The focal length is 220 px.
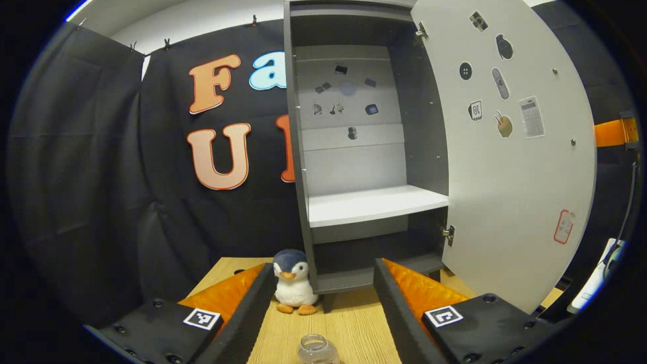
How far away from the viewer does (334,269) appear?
53.5 centimetres

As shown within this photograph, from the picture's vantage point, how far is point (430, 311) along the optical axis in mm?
74

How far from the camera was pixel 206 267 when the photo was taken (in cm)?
91.0

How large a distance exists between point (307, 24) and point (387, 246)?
2.592ft

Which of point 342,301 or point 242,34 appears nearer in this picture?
point 342,301

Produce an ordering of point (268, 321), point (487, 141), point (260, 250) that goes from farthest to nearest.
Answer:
point (260, 250) → point (268, 321) → point (487, 141)

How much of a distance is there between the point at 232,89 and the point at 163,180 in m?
0.60

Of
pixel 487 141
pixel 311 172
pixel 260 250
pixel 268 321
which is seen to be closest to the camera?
pixel 487 141

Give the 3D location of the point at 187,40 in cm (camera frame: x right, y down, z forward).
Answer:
(-78.9, -91.1, 75.3)

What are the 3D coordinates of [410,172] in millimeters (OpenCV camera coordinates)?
(296, -34, 679)

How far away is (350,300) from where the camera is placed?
1.799 feet

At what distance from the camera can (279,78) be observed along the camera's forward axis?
841 millimetres

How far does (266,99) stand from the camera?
84.2cm

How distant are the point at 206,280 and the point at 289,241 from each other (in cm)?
42.0

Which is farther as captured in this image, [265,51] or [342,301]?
[265,51]

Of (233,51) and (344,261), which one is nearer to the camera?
(344,261)

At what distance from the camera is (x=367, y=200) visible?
543 millimetres

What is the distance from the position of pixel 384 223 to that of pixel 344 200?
0.23 meters

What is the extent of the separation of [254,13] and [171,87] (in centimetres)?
67.5

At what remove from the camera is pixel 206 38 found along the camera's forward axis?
0.77 metres

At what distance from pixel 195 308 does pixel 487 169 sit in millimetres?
461

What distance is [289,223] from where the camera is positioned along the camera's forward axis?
894 mm

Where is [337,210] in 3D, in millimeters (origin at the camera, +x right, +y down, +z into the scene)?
(32, 76, 483)
